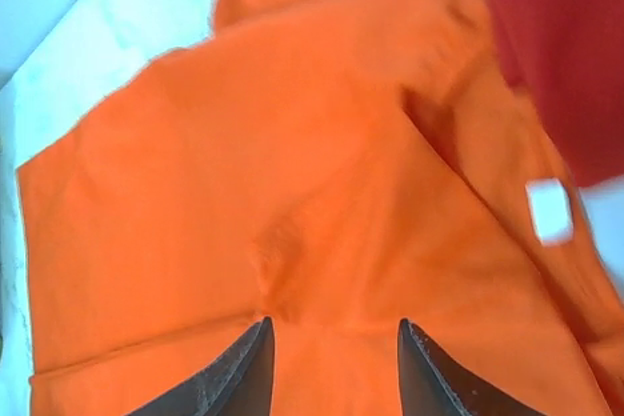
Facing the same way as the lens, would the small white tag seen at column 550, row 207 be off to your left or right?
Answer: Right.
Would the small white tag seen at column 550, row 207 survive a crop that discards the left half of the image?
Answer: Yes.
